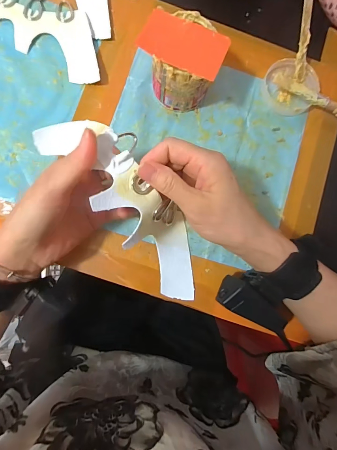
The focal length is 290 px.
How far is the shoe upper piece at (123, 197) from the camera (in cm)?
27.1
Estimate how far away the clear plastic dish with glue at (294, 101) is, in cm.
34.6
